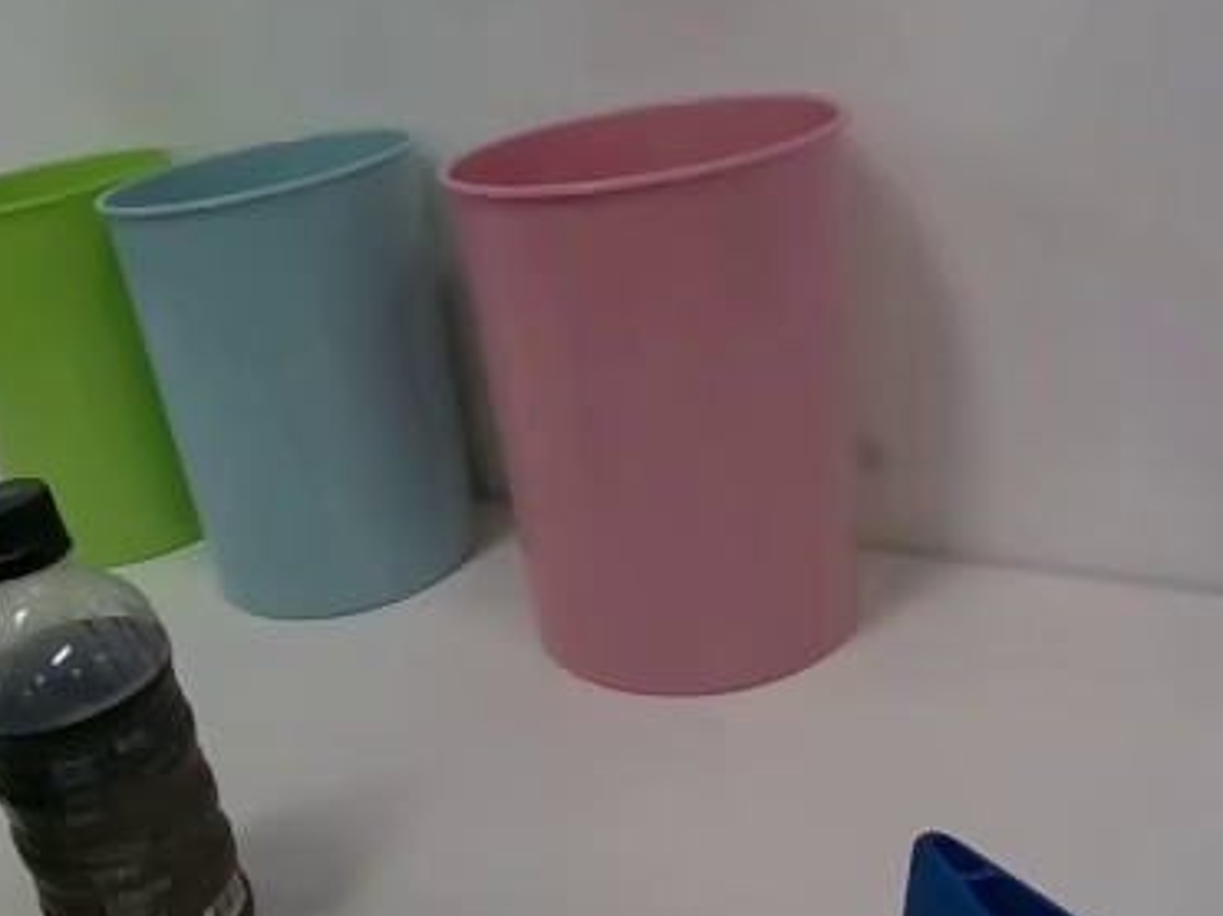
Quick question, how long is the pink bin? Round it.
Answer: about 26 centimeters
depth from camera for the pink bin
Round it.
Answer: about 50 centimeters
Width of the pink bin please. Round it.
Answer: about 15 centimeters
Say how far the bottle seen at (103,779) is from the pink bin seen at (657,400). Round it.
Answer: about 25 centimeters
